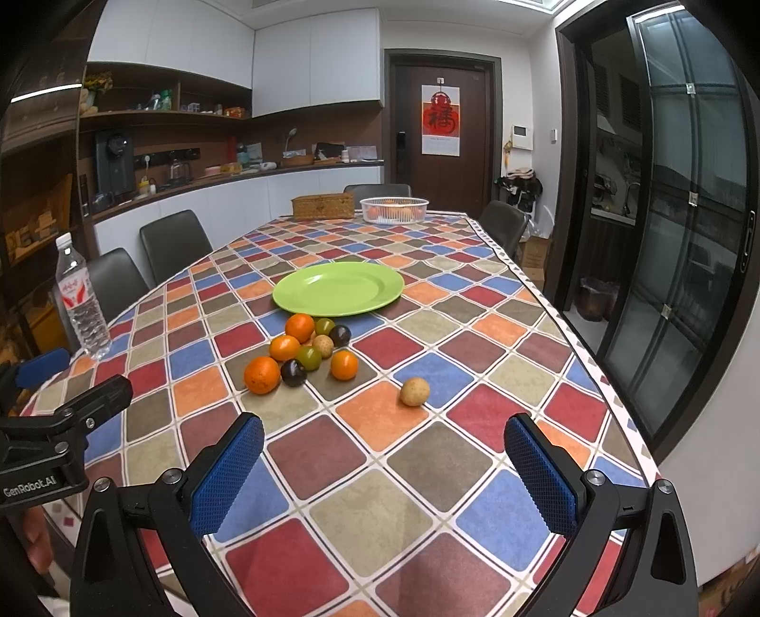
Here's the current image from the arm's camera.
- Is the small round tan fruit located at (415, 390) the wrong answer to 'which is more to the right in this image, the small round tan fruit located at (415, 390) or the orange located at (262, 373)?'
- no
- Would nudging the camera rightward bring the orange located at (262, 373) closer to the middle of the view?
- no
